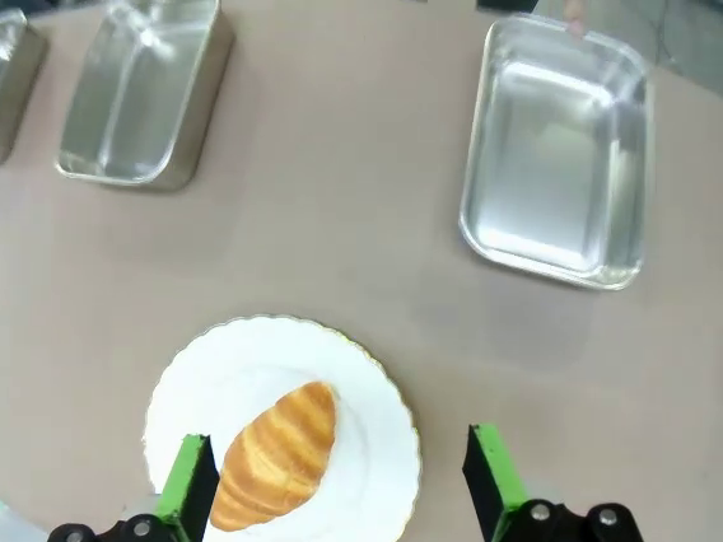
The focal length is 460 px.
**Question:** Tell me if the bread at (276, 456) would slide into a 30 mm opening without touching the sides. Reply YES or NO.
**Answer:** NO

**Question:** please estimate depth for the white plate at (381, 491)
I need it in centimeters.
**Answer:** 31.8 cm

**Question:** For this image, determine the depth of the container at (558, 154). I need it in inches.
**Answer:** 11.9 in

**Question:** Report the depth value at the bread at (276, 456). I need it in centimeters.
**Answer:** 30.3 cm

